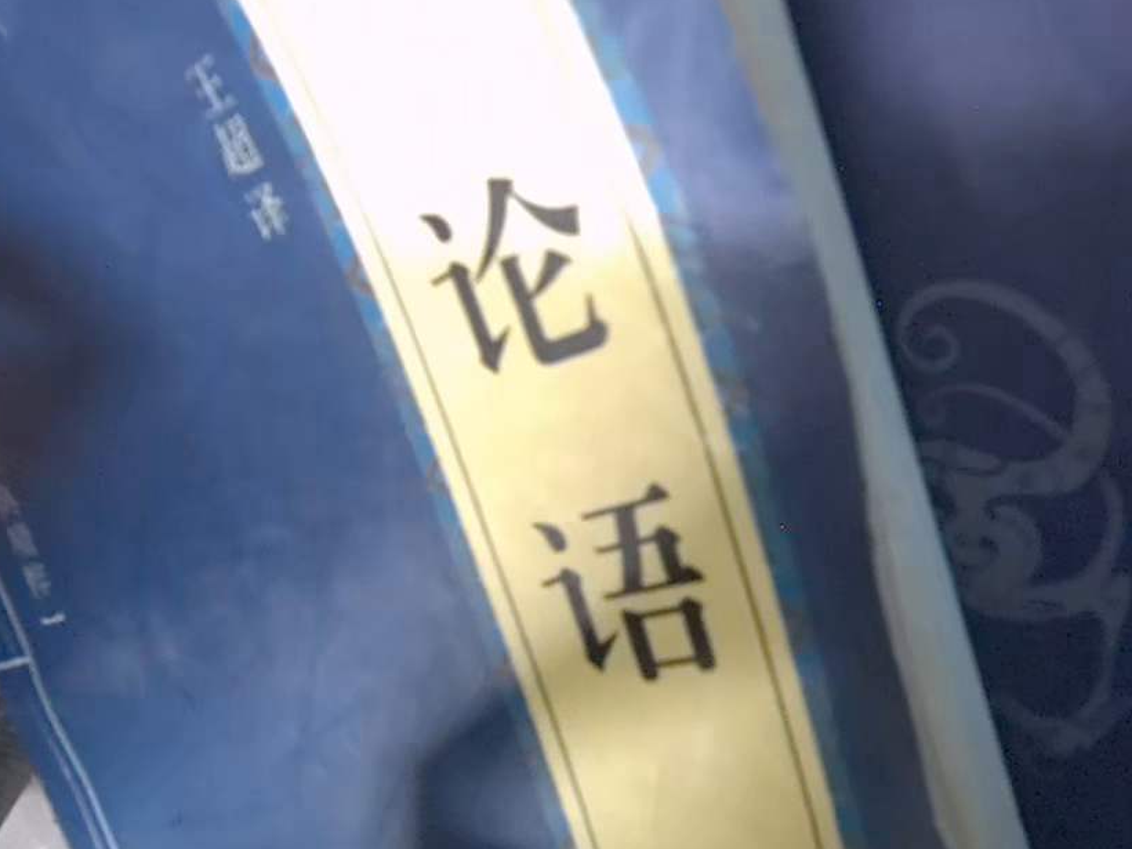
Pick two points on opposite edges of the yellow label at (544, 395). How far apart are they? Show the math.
True size ~ 2.6 cm
Endpoints: (432, 441), (697, 335)
Size in pixels = sqrt((697 - 432)**2 + (441 - 335)**2) = 285 px
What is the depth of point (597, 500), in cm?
8.6
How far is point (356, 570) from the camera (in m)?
0.095
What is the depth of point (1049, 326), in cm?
8.8
